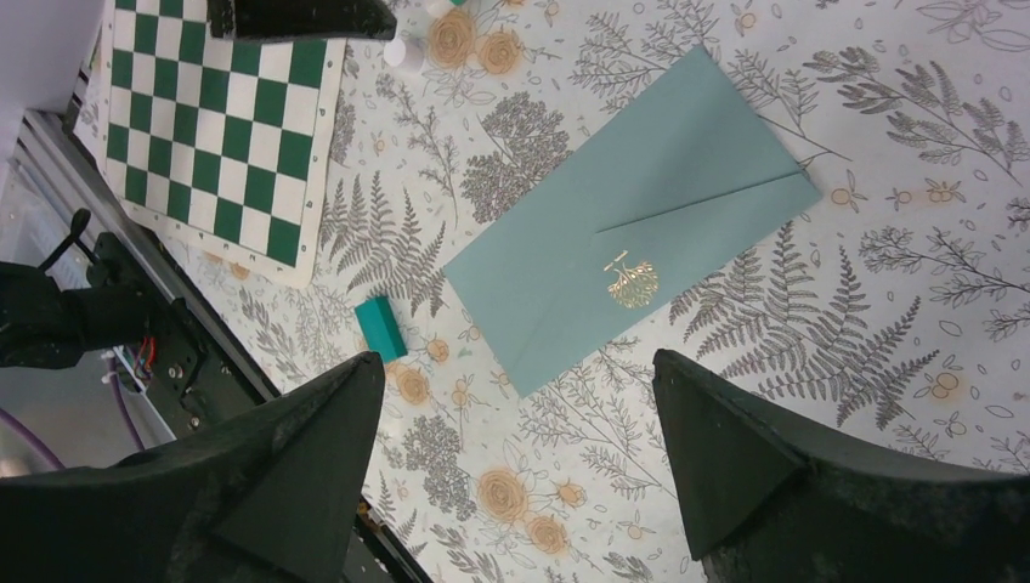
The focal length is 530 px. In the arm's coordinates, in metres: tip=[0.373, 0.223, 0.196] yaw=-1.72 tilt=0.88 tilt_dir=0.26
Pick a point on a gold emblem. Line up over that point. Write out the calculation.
Gold emblem: at (634, 288)
Spot straight below the gripper: (656, 301)
Error right in the image ~ -0.013 m
Error up in the image ~ 0.008 m
Image right, in the arm's axes = (cos(yaw), sin(yaw)) = (cos(-1.72), sin(-1.72)) = (-0.149, -0.989)
Image up, in the arm's axes = (-sin(yaw), cos(yaw)) = (0.989, -0.149)
Move = error right * image right + error up * image up = -0.013 * (-0.149, -0.989) + 0.008 * (0.989, -0.149) = (0.010, 0.012) m
New position = tip + move = (0.373, 0.223) + (0.010, 0.012) = (0.383, 0.235) m
Distance to move = sqrt(0.010**2 + 0.012**2) = 0.016 m
Lined up to begin with (within 0.02 m)? 0.016 < 0.02, so yes
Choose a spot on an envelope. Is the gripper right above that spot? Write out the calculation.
Envelope: at (680, 185)
Spot straight below the gripper: (656, 301)
Error right in the image ~ 0.013 m
Error up in the image ~ 0.070 m
Image right, in the arm's axes = (cos(yaw), sin(yaw)) = (cos(-1.72), sin(-1.72)) = (-0.149, -0.989)
Image up, in the arm's axes = (-sin(yaw), cos(yaw)) = (0.989, -0.149)
Move = error right * image right + error up * image up = 0.013 * (-0.149, -0.989) + 0.070 * (0.989, -0.149) = (0.067, -0.023) m
New position = tip + move = (0.373, 0.223) + (0.067, -0.023) = (0.440, 0.200) m
Distance to move = sqrt(0.067**2 + (-0.023)**2) = 0.071 m
Lined up (within 0.02 m)? 0.071 >= 0.02, so no
